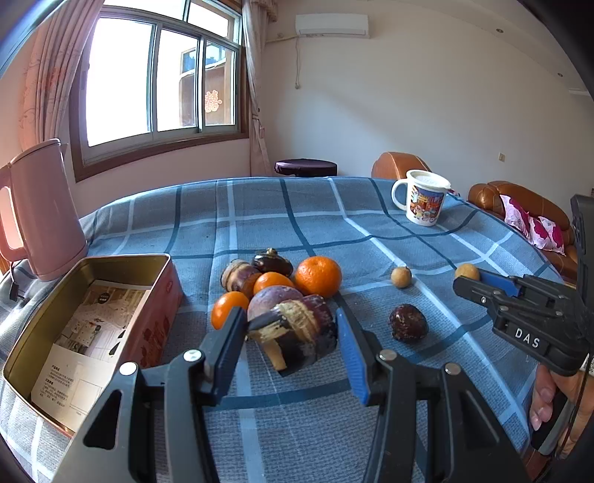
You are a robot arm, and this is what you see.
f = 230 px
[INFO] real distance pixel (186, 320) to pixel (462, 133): 291.1 centimeters
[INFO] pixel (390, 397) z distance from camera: 5.6 centimeters
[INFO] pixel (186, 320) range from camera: 19.9 centimeters
